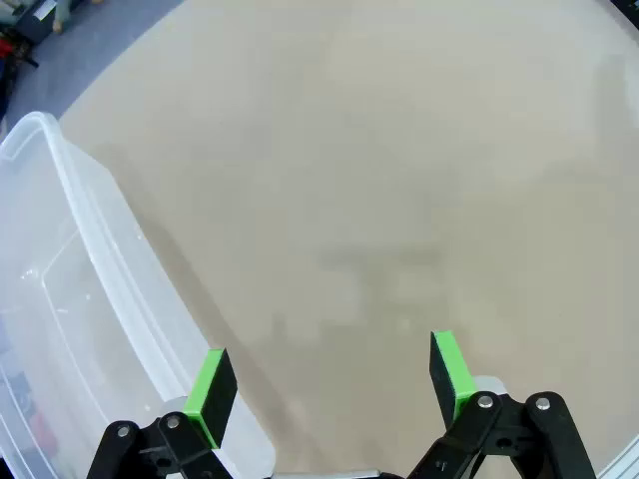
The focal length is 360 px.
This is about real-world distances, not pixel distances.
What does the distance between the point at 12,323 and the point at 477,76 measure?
1.718ft

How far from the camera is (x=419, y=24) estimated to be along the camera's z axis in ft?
0.855

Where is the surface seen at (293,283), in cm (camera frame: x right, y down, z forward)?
(-1.9, 2.7, 25.3)

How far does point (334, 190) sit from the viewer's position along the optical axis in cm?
25.6

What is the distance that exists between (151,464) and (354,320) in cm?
17.6

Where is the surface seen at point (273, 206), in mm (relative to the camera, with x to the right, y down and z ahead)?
(-34, -28, 262)

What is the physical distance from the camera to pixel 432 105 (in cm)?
25.1

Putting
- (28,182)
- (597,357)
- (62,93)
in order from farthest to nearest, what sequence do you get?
(62,93) > (28,182) > (597,357)

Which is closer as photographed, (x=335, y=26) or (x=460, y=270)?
(x=460, y=270)

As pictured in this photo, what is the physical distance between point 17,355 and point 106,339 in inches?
6.35

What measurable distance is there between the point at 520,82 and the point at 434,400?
0.254 m

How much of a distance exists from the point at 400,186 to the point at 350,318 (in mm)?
99

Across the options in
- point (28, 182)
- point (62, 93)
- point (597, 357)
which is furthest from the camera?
point (62, 93)

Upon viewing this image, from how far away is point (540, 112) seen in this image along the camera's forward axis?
0.774ft

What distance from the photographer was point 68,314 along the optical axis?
0.283 meters

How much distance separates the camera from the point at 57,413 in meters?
0.276

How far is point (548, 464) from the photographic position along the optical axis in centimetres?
6.9

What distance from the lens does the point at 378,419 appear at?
23.1cm

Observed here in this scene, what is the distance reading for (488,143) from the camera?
24.1 centimetres

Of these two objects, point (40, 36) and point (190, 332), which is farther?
point (40, 36)

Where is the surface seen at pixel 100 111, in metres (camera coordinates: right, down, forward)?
(-0.224, -0.137, 0.306)

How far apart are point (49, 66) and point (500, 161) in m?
2.586

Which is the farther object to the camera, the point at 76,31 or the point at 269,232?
the point at 76,31
